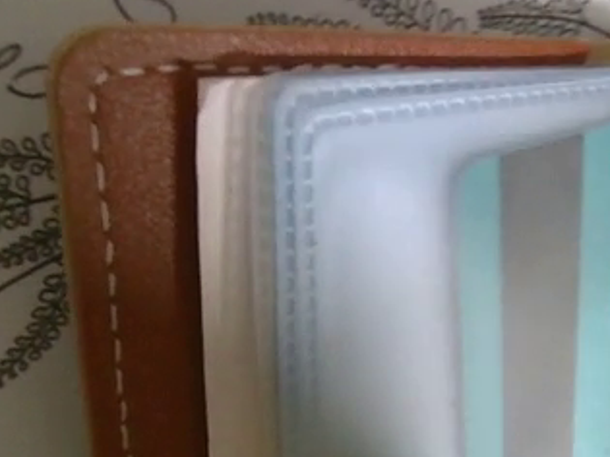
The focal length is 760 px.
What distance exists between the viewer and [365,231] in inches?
3.01

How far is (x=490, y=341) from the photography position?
8.8 cm

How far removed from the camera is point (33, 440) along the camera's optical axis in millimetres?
76

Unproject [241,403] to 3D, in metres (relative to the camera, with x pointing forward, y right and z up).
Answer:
(0.077, -0.006, -0.018)

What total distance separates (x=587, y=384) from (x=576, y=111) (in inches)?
1.52

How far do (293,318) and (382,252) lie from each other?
0.012 metres

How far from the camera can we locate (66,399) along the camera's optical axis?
0.251 feet

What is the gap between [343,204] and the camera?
0.245 feet

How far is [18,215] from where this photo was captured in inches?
2.76

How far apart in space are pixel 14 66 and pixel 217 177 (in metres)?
0.018

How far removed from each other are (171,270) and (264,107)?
0.017 metres

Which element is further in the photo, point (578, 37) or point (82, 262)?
point (578, 37)

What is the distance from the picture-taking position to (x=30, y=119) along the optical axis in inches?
2.70

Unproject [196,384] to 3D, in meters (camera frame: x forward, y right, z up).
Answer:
(0.078, -0.011, -0.016)

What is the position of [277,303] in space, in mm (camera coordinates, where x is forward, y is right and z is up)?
(74, -2, -7)

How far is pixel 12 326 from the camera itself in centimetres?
7.2

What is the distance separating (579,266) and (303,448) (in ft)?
0.140

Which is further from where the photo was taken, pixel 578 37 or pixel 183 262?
pixel 578 37

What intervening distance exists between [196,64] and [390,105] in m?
0.018

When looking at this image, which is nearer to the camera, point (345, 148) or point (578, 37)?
point (345, 148)

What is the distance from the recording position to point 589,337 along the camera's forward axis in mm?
98
